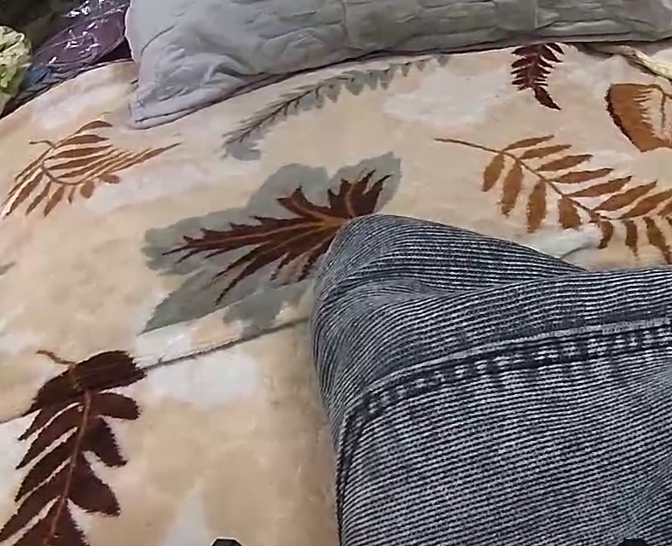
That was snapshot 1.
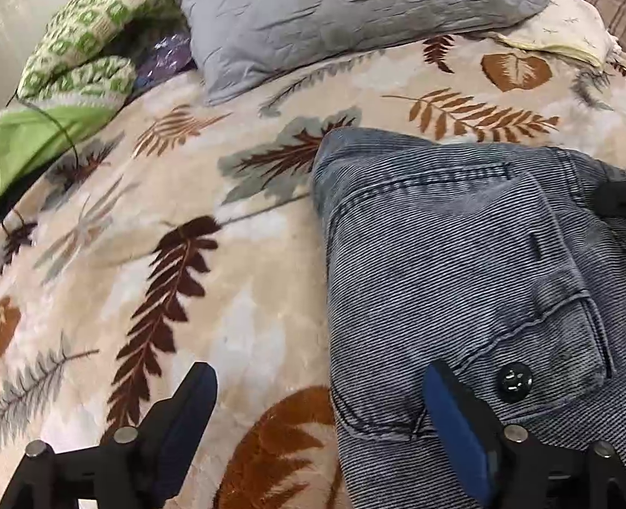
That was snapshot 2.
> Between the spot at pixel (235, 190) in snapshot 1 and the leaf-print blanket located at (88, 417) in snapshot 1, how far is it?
Approximately 6.4 inches.
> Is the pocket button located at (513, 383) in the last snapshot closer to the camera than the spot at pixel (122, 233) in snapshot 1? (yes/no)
Yes.
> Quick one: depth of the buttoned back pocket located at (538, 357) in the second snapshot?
Approximately 3.7 inches.
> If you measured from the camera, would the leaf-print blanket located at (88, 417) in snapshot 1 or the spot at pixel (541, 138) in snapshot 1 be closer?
The leaf-print blanket located at (88, 417) in snapshot 1.
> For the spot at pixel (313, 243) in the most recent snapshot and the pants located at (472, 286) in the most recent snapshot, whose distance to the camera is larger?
The spot at pixel (313, 243) in the most recent snapshot.
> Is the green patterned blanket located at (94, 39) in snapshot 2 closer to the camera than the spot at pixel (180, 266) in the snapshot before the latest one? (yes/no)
No.
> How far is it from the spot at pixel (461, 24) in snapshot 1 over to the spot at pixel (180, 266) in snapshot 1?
Approximately 13.2 inches.
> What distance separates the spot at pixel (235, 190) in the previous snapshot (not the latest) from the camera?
Approximately 12.2 inches.
